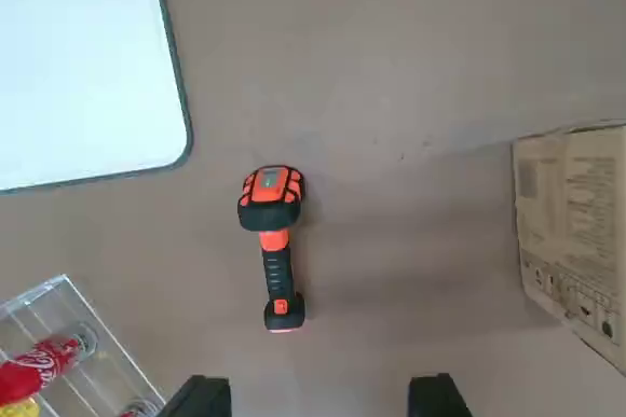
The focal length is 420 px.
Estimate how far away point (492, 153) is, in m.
0.519
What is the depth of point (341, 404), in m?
0.601
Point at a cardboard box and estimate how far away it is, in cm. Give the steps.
Location: (602, 189)
Opposite edges: (602, 124), (602, 356)
Apparent size = 356 − 124 = 232 px
Actual size ≈ 19.9 cm
Depth = focal length × actual size / apparent size = 420 × 19.9 / 232 = 36.0 cm
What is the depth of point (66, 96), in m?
0.516
